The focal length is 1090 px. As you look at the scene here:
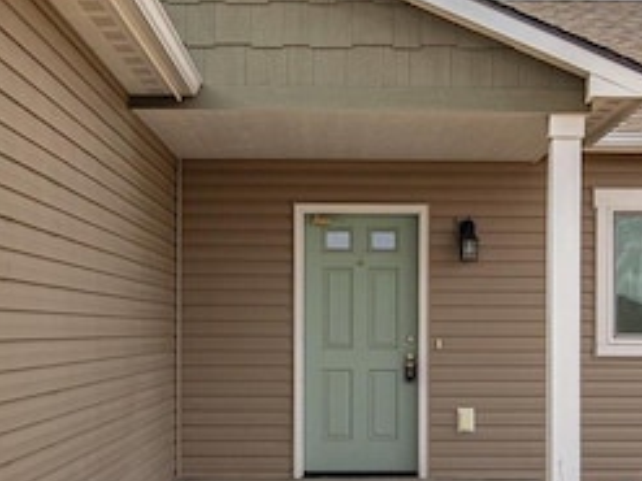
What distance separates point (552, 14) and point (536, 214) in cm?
306

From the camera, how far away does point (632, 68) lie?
6175 mm

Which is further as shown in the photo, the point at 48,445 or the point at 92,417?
the point at 92,417

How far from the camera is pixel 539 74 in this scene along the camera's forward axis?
6454 mm

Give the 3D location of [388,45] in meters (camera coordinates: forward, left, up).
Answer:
(6.49, -0.40, 1.16)

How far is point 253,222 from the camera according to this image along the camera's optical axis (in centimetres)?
869

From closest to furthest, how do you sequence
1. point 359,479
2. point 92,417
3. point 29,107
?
point 29,107
point 92,417
point 359,479

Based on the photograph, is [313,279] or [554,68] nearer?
[554,68]

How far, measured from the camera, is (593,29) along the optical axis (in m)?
10.6

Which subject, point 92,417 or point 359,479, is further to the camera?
point 359,479

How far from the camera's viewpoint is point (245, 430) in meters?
8.66

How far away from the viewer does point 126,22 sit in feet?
15.8

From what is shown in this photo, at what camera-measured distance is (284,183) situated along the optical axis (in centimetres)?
869

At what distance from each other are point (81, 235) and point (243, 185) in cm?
342

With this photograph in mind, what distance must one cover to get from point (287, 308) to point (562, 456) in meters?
2.84

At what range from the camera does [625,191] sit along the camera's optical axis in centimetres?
871

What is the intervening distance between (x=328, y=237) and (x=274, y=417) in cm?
149

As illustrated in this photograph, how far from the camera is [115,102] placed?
20.1 feet

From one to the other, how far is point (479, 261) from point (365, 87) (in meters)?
2.60

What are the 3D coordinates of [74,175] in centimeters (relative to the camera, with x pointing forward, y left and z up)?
(517, 115, 30)

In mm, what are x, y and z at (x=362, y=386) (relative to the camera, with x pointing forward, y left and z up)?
(8695, -336, -1165)

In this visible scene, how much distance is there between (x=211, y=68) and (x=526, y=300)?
3421 mm

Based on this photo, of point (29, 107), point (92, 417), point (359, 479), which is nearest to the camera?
point (29, 107)
